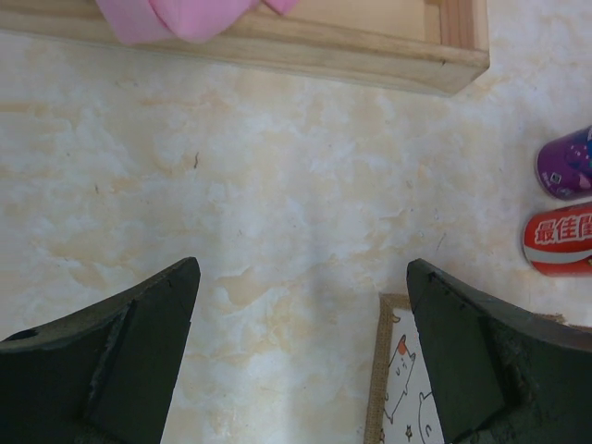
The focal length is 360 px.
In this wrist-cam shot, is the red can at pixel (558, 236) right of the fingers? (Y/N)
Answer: Y.
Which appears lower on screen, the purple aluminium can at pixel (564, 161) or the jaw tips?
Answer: The jaw tips are lower in the image.
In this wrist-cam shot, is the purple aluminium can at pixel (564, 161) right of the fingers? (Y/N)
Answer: Y.
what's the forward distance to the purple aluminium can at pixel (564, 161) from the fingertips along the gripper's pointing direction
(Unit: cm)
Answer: The purple aluminium can at pixel (564, 161) is 18.6 cm ahead.
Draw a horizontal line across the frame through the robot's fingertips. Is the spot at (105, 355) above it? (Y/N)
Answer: N.
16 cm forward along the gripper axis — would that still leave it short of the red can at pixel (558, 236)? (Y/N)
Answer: N.
